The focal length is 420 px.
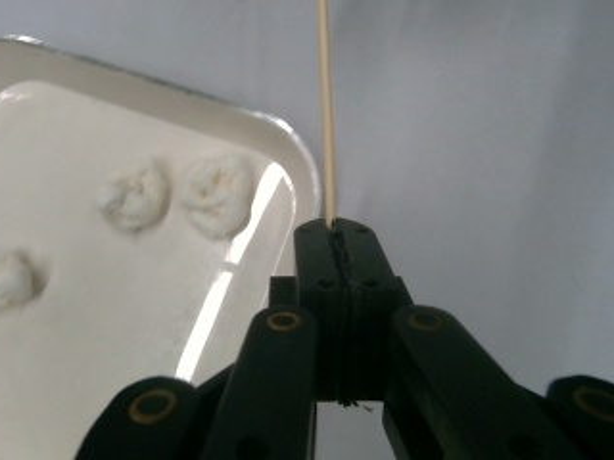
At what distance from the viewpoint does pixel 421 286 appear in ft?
0.471

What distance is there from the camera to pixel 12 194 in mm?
152

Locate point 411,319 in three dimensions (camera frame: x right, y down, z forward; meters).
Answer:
(0.018, 0.015, 0.073)

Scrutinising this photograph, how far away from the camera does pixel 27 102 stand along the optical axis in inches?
6.20

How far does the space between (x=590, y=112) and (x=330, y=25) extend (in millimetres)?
99

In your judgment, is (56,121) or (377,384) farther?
(56,121)

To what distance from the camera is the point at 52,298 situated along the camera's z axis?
0.146 meters

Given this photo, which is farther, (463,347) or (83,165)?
(83,165)

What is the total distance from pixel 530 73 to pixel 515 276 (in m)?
0.074

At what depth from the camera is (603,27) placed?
0.156 meters

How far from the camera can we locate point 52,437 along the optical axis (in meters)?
0.138

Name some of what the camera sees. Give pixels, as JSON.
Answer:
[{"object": "thin wooden skewer", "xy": [327, 115]}]

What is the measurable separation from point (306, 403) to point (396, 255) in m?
0.098

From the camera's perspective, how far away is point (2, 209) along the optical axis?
15.1 cm

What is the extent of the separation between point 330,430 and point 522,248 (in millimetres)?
89

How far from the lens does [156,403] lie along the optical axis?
56mm

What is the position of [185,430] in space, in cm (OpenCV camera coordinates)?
(-1.5, 2.5, 5.2)
